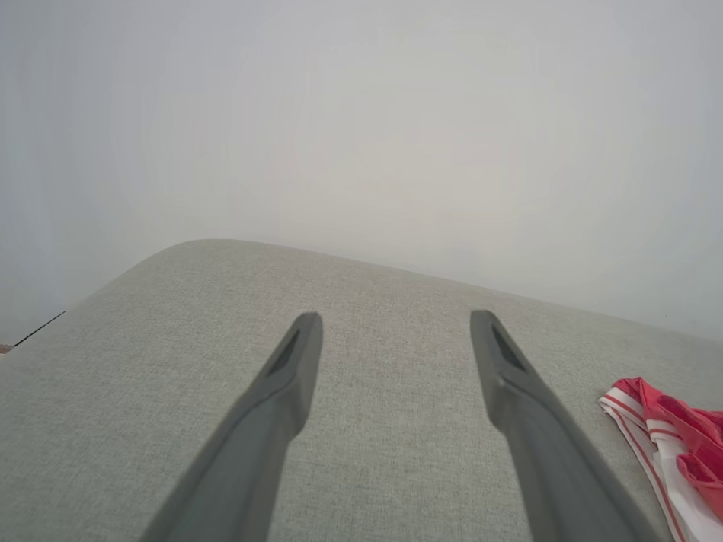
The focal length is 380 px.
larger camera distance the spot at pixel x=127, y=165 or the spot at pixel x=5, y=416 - The spot at pixel x=127, y=165
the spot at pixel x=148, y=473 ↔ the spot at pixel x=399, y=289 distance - 0.249 m
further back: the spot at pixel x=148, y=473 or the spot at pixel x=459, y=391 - The spot at pixel x=459, y=391
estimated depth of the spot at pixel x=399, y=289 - 0.385 m
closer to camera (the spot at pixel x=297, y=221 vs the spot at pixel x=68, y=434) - The spot at pixel x=68, y=434
